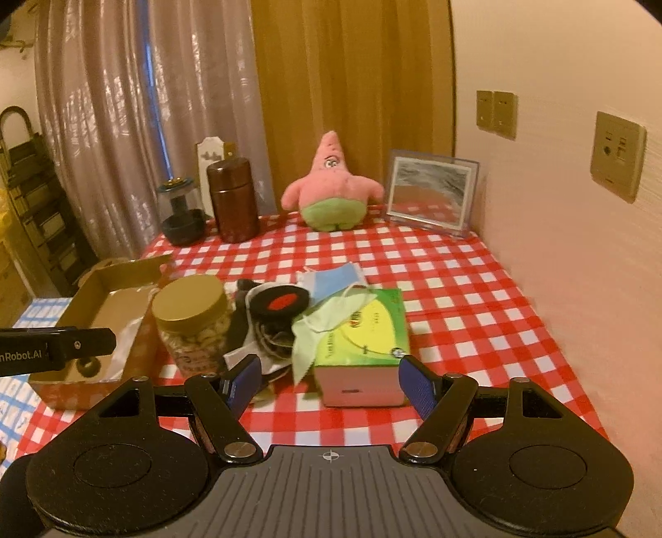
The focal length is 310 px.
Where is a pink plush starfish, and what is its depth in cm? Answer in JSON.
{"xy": [331, 186], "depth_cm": 66.2}
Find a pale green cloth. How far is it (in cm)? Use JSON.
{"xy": [308, 337], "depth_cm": 34.4}
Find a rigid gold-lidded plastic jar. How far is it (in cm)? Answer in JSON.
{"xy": [190, 318], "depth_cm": 30.3}
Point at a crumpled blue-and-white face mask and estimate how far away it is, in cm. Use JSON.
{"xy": [335, 279], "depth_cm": 43.4}
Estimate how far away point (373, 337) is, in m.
0.319
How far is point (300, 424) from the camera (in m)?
0.330
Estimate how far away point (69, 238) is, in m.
1.707
